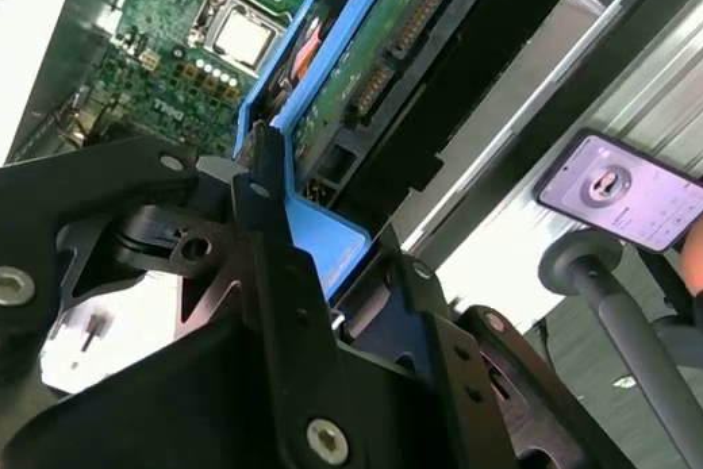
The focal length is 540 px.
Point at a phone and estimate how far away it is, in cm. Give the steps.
Pixel: (603, 184)
Edge pixels: (607, 231), (641, 154)
Size in the image = √((641 − 607)² + (231 − 154)²) = 84 px
Physical size ≈ 7.8 cm
Depth = focal length × physical size / size in the image = 540 × 7.8 / 84 = 50.1 cm
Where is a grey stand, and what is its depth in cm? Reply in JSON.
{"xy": [579, 262], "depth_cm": 52.6}
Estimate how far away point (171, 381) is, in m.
0.072
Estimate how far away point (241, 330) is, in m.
0.085
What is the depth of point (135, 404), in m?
0.066
